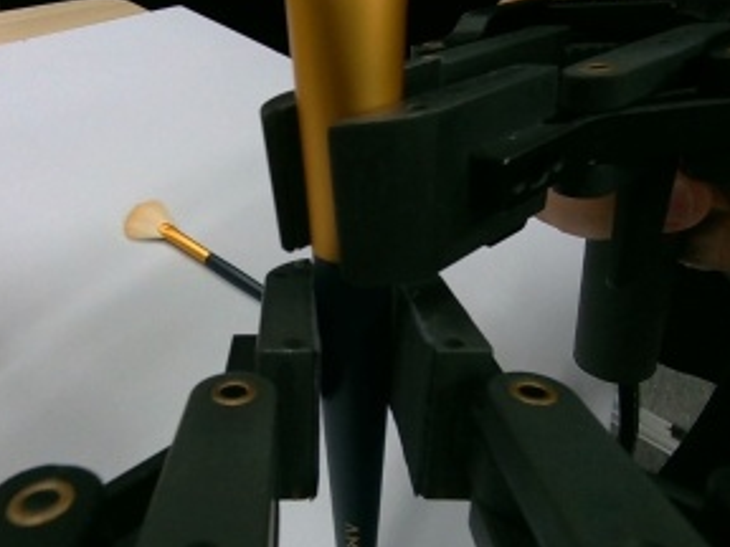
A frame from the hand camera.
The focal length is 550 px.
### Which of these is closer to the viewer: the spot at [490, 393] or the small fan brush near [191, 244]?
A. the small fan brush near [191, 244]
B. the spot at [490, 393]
B.

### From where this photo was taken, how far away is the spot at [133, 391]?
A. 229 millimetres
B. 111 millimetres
A.

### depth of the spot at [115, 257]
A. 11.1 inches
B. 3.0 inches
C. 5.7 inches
A.

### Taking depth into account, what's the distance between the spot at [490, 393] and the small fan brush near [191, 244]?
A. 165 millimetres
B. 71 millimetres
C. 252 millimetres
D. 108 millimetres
C.

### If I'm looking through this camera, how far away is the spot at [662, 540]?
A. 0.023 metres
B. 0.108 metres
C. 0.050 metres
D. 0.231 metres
C.

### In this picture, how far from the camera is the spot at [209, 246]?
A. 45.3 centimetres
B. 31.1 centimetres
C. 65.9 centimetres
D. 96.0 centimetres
B.

